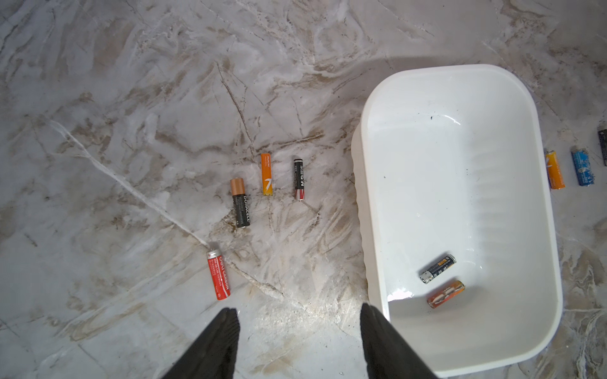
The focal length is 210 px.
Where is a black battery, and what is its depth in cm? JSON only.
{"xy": [438, 268], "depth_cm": 23.9}
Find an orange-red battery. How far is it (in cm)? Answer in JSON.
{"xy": [446, 294], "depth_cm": 23.8}
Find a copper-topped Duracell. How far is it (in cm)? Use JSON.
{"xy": [240, 202], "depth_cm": 22.2}
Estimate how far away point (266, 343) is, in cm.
23.0
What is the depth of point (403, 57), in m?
0.26
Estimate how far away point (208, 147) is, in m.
0.23
